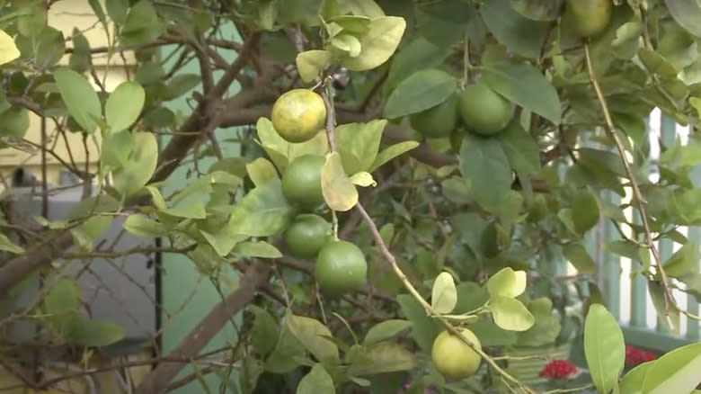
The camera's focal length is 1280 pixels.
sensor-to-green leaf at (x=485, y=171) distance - 49.2 inches
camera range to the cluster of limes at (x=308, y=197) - 39.0 inches
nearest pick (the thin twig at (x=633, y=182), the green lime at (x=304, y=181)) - the green lime
